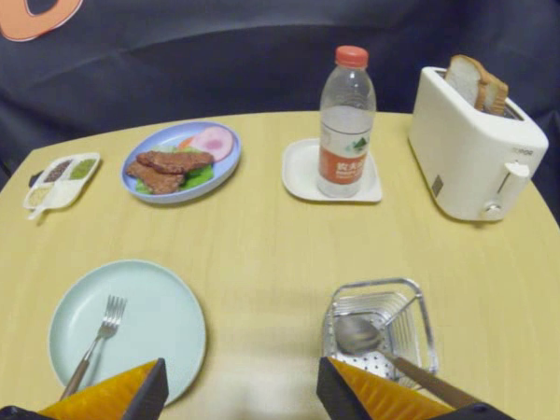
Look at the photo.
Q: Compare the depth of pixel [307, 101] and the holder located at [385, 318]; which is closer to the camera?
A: the holder located at [385, 318]
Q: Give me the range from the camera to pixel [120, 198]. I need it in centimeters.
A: about 43.5 cm
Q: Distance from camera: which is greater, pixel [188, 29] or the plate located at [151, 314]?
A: pixel [188, 29]
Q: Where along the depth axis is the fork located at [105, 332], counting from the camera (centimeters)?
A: about 27.1 cm
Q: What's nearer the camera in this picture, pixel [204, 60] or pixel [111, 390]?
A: pixel [111, 390]
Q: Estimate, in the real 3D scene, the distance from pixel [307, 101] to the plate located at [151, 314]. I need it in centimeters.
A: about 58.9 cm
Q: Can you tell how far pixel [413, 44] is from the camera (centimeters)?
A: about 51.1 cm
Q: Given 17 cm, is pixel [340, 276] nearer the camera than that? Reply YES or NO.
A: NO
